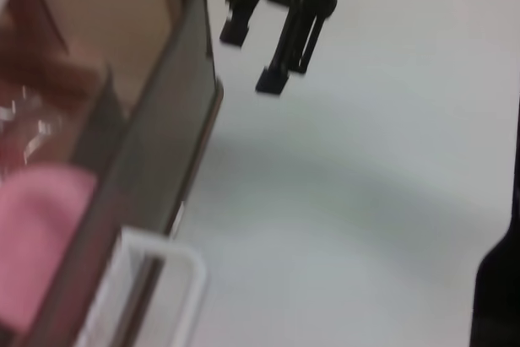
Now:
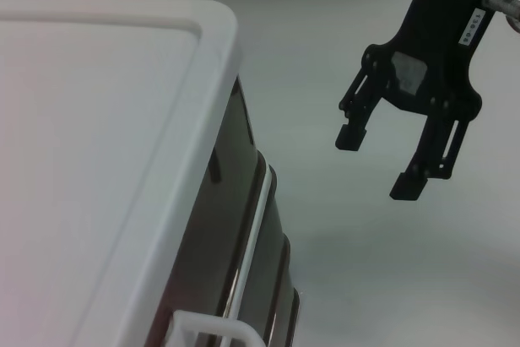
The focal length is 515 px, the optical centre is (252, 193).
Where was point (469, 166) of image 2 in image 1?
[356, 79]
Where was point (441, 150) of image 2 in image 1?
[302, 47]
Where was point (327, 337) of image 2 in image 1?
[201, 224]
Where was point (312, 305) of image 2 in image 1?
[192, 195]
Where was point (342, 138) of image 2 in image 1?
[226, 31]
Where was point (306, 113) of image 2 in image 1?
[214, 11]
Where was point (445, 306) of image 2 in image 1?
[310, 203]
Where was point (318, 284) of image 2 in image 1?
[201, 176]
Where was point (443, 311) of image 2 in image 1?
[308, 207]
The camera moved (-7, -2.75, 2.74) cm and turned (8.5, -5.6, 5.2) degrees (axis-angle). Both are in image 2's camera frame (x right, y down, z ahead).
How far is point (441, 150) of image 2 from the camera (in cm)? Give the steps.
Same point in image 1: (302, 47)
Lens distortion: small
With the camera's turn undone = (302, 47) rotated by (-8.5, 5.6, -5.2) degrees = (341, 119)
Shift in x = 341 - 441 = -100 px
Pixels from centre = 341 - 252 = 89 px
Depth = (focal length * move right - pixels from centre * move ahead) / shift = (515 * (-7) - 89 * 2.74) / (-100) = (-3605 - 243.86) / (-100) = -3848.86 / (-100) = 38.5 cm
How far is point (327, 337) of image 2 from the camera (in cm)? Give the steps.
Same point in image 1: (201, 224)
Lens distortion: small
With the camera's turn undone = (201, 224) rotated by (-8.5, 5.6, -5.2) degrees = (258, 304)
Shift in x = 258 - 327 = -69 px
Pixels from centre = 258 - 252 = 6 px
Depth = (focal length * move right - pixels from centre * move ahead) / shift = (515 * (-7) - 6 * 2.74) / (-69) = (-3605 - 16.44) / (-69) = -3621.44 / (-69) = 52.5 cm
